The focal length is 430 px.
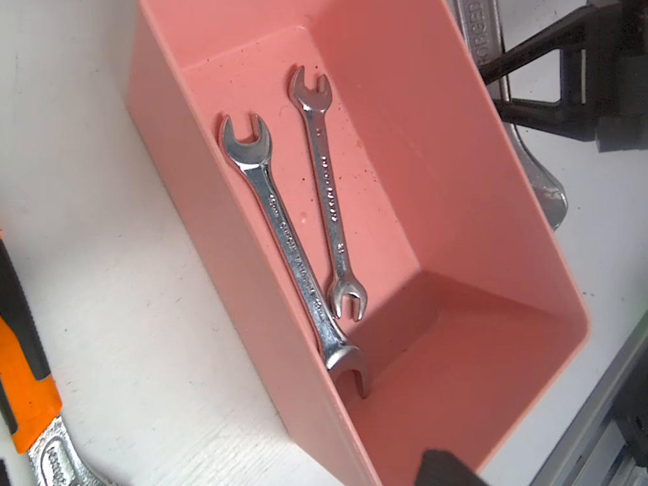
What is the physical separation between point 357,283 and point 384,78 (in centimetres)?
11.7

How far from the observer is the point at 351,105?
0.973ft

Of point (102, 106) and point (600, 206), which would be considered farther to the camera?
point (600, 206)

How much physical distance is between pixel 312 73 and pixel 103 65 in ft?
0.440

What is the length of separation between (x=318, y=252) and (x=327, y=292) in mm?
23

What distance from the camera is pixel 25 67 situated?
186mm

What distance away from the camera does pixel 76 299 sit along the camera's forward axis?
0.623 feet

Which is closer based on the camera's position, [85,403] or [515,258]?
[85,403]

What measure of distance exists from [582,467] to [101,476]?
1.188 feet

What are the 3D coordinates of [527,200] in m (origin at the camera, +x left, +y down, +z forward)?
(-0.100, -0.021, 0.256)

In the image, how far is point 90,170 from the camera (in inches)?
7.88

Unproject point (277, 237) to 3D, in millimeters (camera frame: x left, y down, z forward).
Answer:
(29, -3, 256)

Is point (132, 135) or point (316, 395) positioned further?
point (132, 135)

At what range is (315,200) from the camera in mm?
279

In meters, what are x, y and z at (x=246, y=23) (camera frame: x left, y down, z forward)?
(0.044, -0.116, 0.237)

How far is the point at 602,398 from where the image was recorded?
421 mm

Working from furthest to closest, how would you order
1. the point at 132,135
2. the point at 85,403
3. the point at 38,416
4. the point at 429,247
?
the point at 429,247
the point at 132,135
the point at 85,403
the point at 38,416

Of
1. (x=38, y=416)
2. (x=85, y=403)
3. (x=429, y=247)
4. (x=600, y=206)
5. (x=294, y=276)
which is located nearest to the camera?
(x=38, y=416)

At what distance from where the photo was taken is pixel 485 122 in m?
0.250

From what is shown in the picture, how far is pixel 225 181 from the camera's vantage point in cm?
16.0

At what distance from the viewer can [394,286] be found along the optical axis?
1.011 ft

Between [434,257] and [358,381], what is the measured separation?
0.093 m
